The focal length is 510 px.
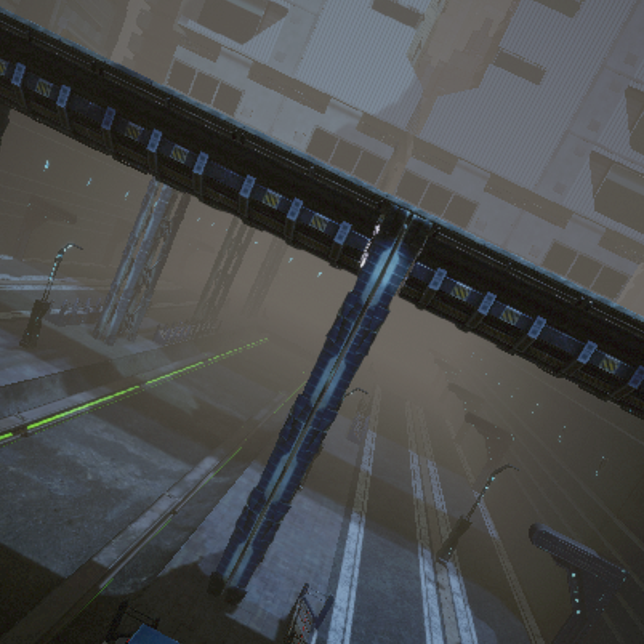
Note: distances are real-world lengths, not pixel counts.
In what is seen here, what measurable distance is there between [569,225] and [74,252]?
46.1m

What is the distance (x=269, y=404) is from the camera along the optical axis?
114 feet

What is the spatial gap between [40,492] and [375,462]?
2035cm

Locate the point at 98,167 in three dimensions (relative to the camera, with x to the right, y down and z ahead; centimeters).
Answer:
(-1889, -1274, 4509)

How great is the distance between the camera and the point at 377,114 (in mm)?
52211

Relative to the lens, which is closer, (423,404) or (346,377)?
(346,377)

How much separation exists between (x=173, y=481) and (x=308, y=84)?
43.0m

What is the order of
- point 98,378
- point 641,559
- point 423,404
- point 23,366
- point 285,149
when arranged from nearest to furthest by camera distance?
1. point 285,149
2. point 641,559
3. point 23,366
4. point 98,378
5. point 423,404

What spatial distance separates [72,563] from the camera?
1460cm

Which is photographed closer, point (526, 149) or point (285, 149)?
point (285, 149)

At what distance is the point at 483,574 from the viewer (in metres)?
23.6

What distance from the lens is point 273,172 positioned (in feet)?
43.1

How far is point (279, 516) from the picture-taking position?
13761 mm

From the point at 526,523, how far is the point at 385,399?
25.2m

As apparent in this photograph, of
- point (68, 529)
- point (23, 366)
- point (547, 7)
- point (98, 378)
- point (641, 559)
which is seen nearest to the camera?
point (68, 529)

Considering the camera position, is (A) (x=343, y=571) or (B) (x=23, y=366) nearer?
(A) (x=343, y=571)

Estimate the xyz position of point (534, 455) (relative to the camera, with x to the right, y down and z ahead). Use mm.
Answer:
(13144, 8404, 31002)

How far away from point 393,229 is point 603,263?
4481 cm

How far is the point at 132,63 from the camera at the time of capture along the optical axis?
70184 mm

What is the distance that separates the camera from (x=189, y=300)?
54692mm

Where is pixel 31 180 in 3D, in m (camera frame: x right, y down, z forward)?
(-21.04, -9.98, 38.47)

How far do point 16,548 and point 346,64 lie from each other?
50373mm

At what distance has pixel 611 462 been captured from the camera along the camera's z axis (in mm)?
22965
